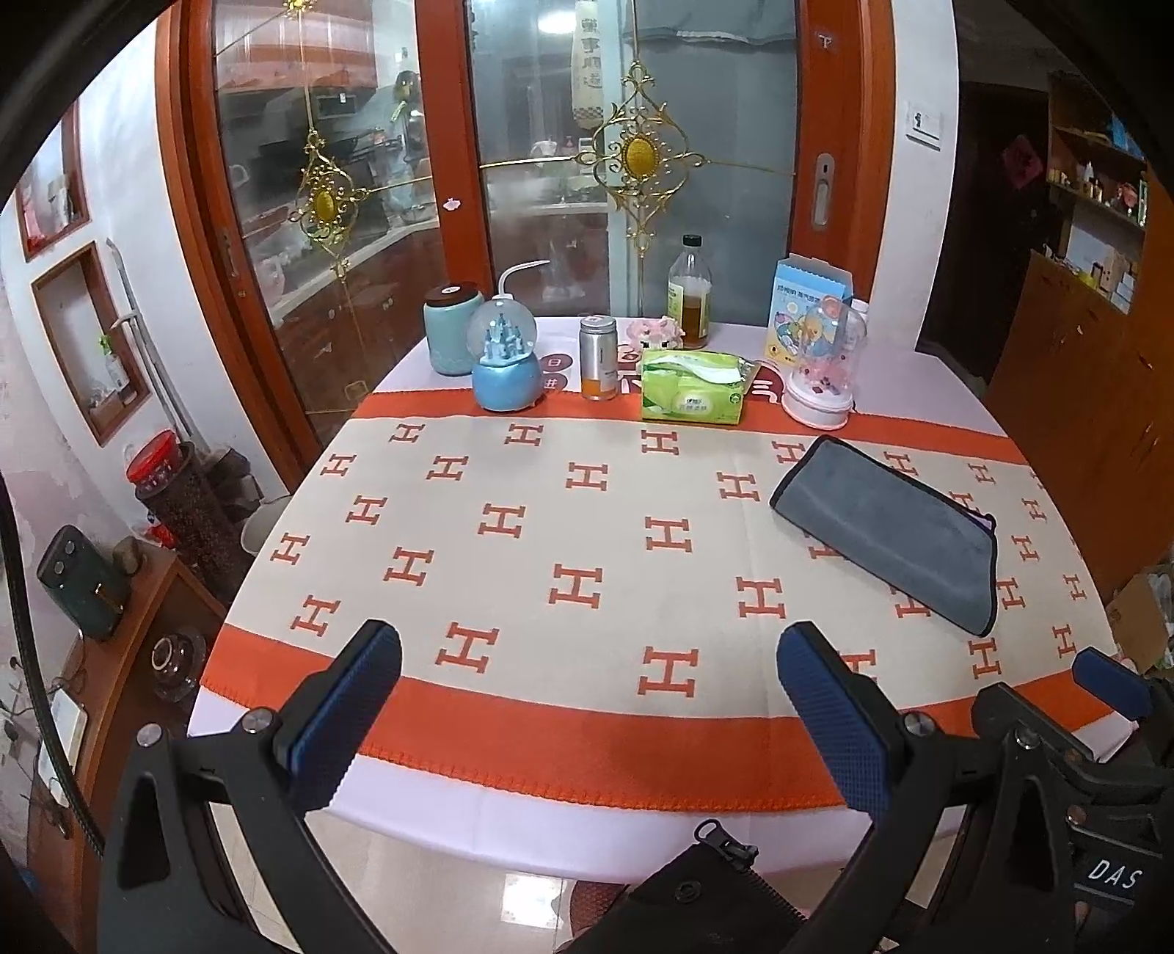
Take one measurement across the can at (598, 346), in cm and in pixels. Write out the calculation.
Actual span ≈ 12.0 cm
Opposite edges: (597, 315), (600, 400)
Span in pixels = √((600 − 597)² + (400 − 315)²) = 85 px
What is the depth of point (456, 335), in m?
0.66
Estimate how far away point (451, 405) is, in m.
0.65
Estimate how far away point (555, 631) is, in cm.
38.6
